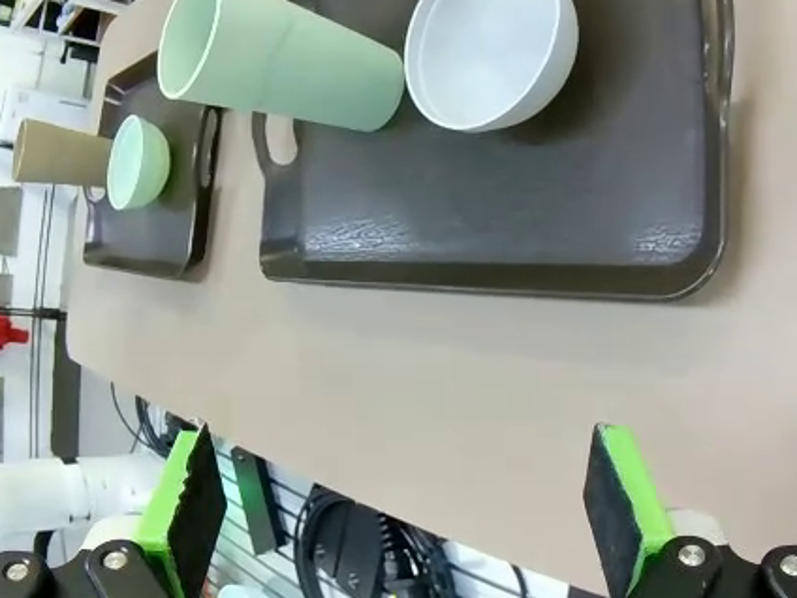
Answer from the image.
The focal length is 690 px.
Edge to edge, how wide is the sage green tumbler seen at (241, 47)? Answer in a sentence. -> My estimate is 7 cm.
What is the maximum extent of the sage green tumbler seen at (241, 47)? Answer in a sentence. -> That's around 17 cm.
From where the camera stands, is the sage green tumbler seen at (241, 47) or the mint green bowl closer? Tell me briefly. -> Going with the sage green tumbler.
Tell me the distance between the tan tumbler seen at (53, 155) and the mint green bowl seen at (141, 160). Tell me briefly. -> Close to 18 cm.
